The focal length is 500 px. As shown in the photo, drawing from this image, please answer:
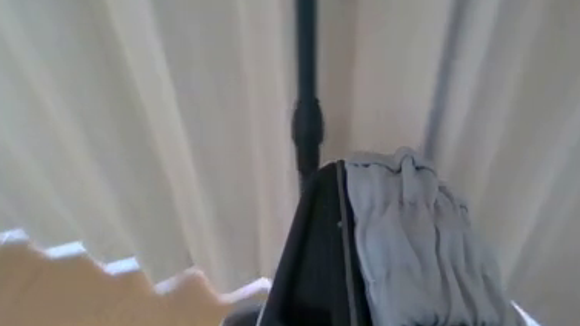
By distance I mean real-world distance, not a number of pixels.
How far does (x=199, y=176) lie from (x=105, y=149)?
19.8 cm

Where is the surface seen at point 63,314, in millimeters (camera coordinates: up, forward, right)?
(-398, 1311, -589)

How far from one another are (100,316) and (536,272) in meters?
1.071

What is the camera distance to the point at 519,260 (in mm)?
988

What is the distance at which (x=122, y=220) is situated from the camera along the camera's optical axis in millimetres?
1168

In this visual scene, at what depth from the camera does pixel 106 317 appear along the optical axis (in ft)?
4.258

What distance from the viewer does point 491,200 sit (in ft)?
2.961

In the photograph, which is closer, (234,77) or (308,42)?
(308,42)

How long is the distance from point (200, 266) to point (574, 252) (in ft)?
2.870

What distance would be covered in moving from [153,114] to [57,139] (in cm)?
23.0

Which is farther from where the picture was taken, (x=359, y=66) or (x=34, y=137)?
(x=34, y=137)

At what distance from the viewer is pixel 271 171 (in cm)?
95.3

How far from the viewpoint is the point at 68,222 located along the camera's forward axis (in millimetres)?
1265

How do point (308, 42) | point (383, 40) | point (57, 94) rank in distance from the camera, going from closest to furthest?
point (308, 42) → point (383, 40) → point (57, 94)

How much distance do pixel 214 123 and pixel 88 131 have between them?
0.860ft

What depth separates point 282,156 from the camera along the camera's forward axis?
890 millimetres

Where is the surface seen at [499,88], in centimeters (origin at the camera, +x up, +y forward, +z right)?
(11.2, 74.3, 31.5)

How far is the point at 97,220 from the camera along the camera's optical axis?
48.44 inches

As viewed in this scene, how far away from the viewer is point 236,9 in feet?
2.423

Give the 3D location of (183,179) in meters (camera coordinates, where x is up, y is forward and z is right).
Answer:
(-0.034, 1.034, -0.214)

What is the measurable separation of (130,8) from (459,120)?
0.515 m

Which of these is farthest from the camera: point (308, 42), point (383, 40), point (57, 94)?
point (57, 94)

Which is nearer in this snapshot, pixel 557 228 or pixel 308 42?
pixel 308 42
